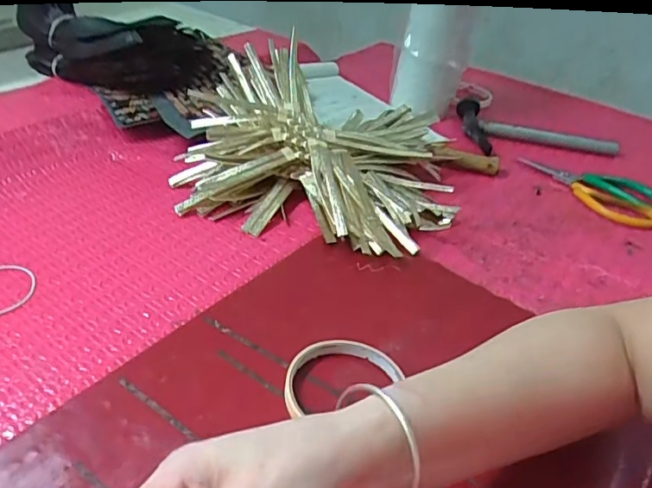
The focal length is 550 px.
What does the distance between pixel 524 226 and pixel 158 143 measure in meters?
0.435

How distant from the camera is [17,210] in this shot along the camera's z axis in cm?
53.4

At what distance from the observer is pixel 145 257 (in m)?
0.499

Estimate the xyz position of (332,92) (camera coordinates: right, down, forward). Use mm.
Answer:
(9, -230, 833)

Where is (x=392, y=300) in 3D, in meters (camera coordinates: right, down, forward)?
(0.056, 0.048, 0.464)

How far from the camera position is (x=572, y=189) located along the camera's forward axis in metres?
0.688

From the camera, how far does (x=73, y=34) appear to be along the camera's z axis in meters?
0.696

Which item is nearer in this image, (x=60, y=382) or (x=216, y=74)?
(x=60, y=382)

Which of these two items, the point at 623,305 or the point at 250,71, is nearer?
the point at 623,305

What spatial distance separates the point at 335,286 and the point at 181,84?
416 millimetres

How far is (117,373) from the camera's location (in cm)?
35.9

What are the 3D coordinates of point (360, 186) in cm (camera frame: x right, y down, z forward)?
(3.5, -5.8, 56.0)

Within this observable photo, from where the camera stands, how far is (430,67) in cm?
76.0

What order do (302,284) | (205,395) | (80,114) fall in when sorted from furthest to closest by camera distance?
(80,114)
(302,284)
(205,395)

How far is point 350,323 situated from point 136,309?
0.578 feet

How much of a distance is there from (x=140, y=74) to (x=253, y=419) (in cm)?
48.9

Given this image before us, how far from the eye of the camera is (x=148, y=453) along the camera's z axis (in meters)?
0.319

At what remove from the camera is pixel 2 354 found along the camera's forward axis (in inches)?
15.28

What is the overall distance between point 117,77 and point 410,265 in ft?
1.472

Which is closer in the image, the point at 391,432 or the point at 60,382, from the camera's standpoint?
the point at 391,432

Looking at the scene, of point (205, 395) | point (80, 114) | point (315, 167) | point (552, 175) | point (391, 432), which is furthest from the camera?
point (552, 175)

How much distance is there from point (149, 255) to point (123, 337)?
4.14 inches

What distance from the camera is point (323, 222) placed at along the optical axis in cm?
54.1
